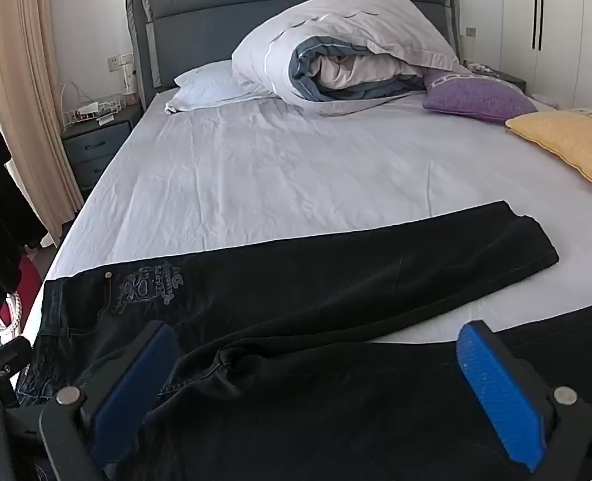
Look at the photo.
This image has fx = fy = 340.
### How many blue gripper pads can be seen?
There are two blue gripper pads.

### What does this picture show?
A pair of black trousers is spread out on a bed with pale sheets, in front of a gripper with blue pads.

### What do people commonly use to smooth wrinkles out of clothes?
An iron

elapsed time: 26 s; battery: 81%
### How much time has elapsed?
26 seconds

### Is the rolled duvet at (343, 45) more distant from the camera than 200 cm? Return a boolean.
False

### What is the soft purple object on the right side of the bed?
A cushion

